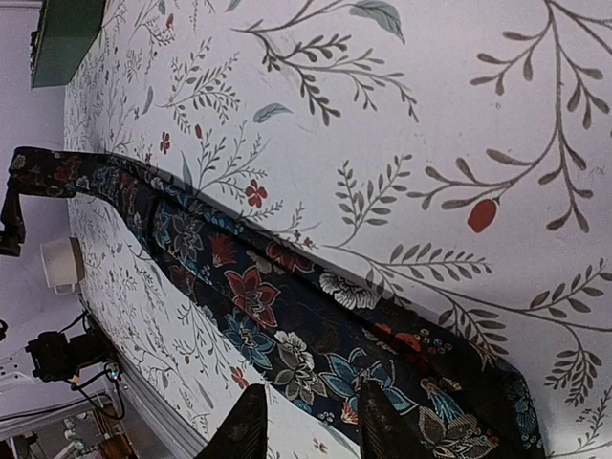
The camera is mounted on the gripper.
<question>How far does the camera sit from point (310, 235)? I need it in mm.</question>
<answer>136 millimeters.</answer>
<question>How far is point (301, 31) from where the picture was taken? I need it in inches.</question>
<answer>4.7 inches.</answer>
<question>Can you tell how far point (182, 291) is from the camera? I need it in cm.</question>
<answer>20.4 centimeters.</answer>
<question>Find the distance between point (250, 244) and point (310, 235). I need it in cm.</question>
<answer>3.4 centimeters.</answer>
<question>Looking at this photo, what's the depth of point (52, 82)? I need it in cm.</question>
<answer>44.7 centimeters.</answer>
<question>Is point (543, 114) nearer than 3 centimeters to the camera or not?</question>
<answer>No.</answer>
